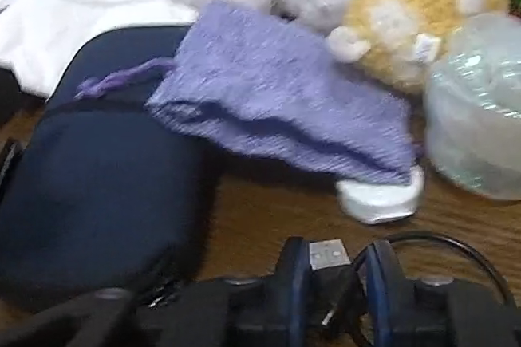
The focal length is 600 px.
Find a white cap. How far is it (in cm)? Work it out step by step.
Location: (371, 203)
Edges: (340, 206), (423, 190)
Apparent size = √((423 - 340)² + (206 - 190)²) = 85 px
Actual size ≈ 2.8 cm
Distance from the camera = focal length · actual size / apparent size = 600 · 2.8 / 85 = 19.8 cm
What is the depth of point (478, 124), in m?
0.186
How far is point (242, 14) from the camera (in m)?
0.256
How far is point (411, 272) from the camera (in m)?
0.177
